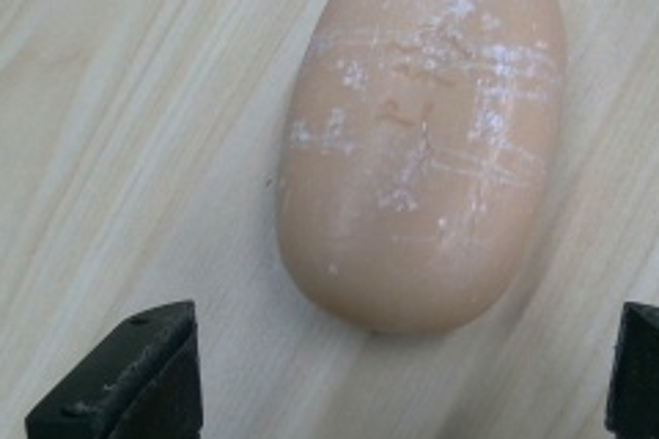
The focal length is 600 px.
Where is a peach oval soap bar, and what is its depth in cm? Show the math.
Position in the image: (424, 102)
Edge pixels: (287, 134), (549, 161)
Apparent size = sqrt((549 - 287)^2 + (161 - 134)^2) = 263 px
True size: about 5.5 cm
Distance = focal length * true size / apparent size = 600 * 5.5 / 263 = 12.5 cm
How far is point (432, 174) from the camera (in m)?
0.118
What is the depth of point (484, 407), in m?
0.135
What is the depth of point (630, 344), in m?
0.092
